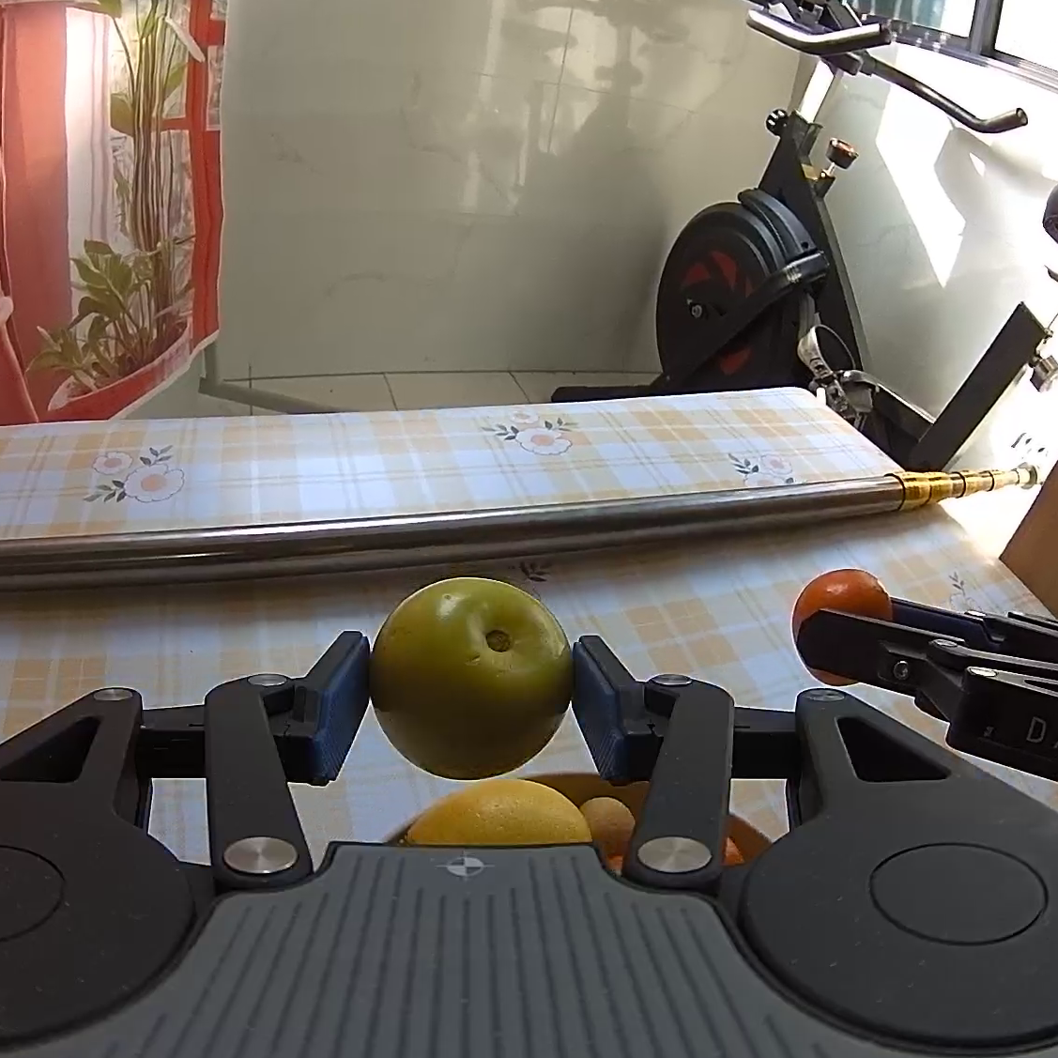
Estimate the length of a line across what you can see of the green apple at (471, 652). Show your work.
Real size: about 4.2 cm
Edges: (471, 577), (471, 780)
Size in the image = 780 - 577 = 203 px
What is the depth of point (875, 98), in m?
1.109
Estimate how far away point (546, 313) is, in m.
1.583
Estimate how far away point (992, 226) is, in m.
0.921
